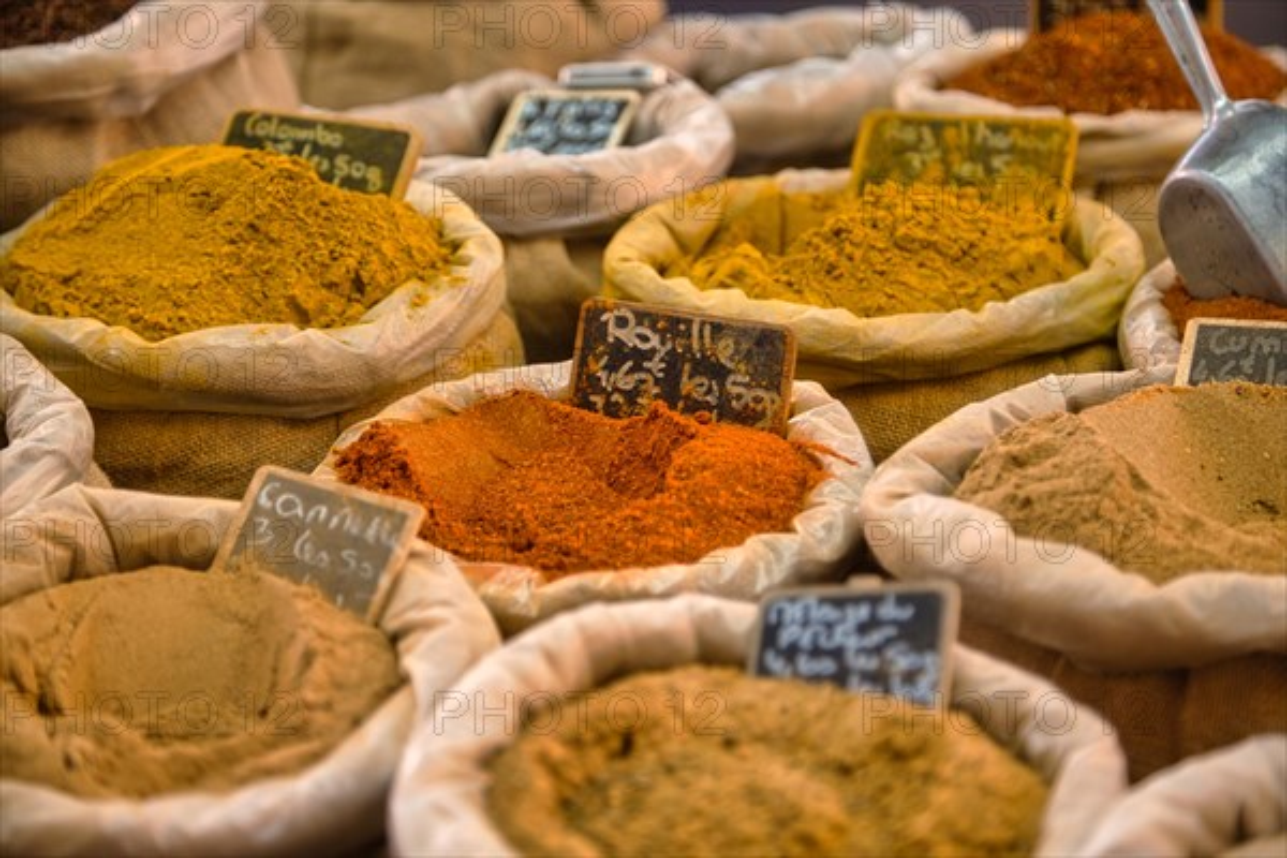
distance from camera to the turmeric powder at (886, 252) (meters) = 1.74
estimated depth of the open sack of spice at (612, 492) (meters) = 1.51
depth reading for the burlap sack at (708, 573) (meters) = 1.38
closest to lens, the spot at (773, 376) or the spot at (309, 635) = spot at (309, 635)
camera-to-spot at (26, 129) distance (meters) = 1.84
viewer distance to the spot at (320, 22) (meters) = 2.29
